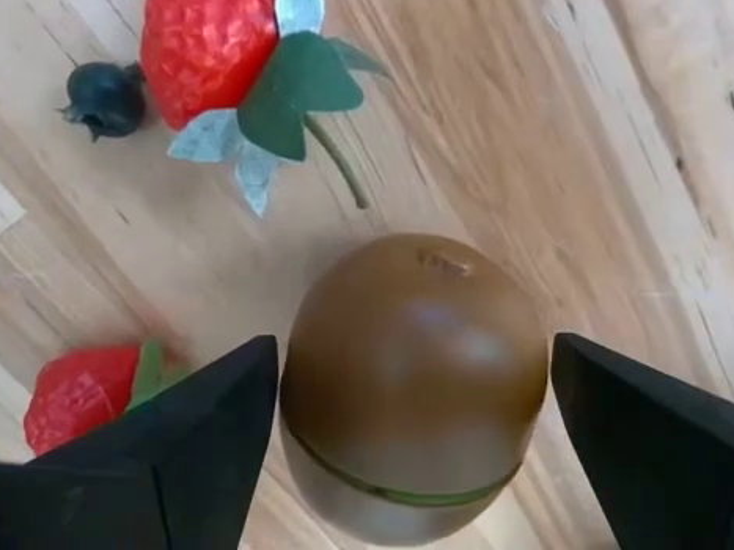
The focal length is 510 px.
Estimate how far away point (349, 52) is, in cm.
10.3
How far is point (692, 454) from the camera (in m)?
0.07
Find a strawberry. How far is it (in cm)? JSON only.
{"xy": [211, 32], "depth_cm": 7.7}
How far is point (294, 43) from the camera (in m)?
0.08
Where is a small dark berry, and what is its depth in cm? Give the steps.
Position in the image: (106, 107)
Endpoints: (103, 63), (103, 135)
Apparent size = 135 − 63 = 72 px
Physical size ≈ 1.4 cm
Depth = focal length × physical size ÷ apparent size = 510 × 1.4 ÷ 72 = 9.9 cm
